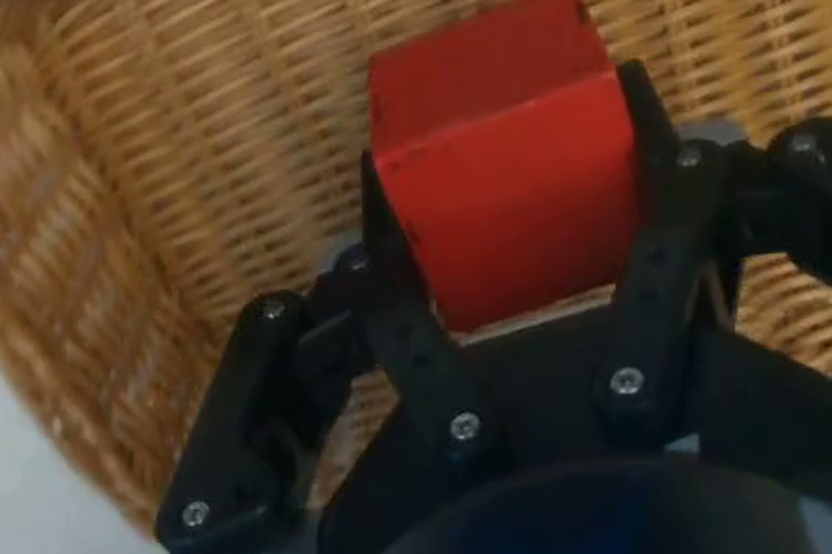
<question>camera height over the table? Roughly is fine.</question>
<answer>Roughly 31 cm</answer>
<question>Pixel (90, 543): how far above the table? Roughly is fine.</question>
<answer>Roughly 0 cm</answer>
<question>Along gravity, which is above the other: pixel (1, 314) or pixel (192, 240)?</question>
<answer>Pixel (1, 314)</answer>
